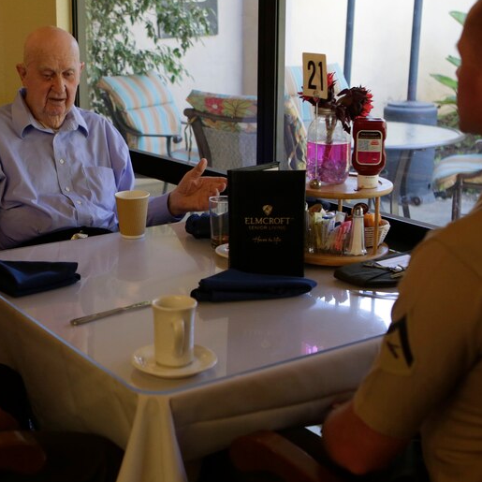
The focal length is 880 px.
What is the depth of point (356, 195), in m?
1.952
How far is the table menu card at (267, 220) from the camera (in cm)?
183.9
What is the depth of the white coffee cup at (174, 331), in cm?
135.9
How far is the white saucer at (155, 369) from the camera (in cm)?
137.6
